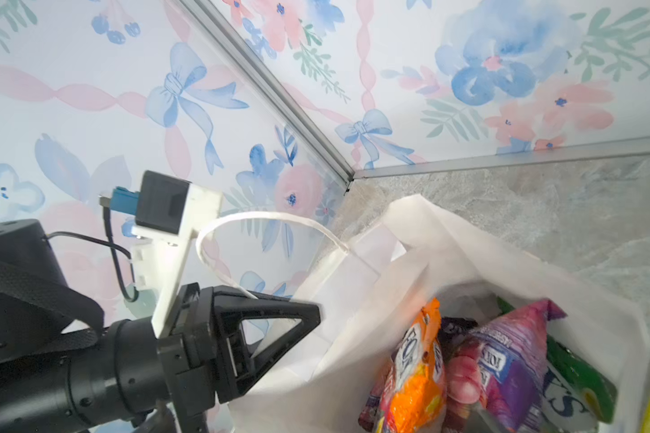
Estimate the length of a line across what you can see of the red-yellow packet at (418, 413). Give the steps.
True size ≈ 4.3 cm
Opposite edges: (379, 404), (442, 419)
Apparent size = sqrt((442 - 379)^2 + (419 - 404)^2) = 65 px
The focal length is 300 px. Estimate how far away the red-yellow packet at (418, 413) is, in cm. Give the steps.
Distance = focal length * true size / apparent size = 300 * 4.3 / 65 = 19.8 cm
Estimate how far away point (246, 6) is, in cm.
50.2
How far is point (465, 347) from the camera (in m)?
0.217
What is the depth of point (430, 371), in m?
0.202
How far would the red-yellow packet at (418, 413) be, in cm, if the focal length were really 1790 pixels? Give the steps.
Distance = focal length * true size / apparent size = 1790 * 4.3 / 65 = 118.4 cm
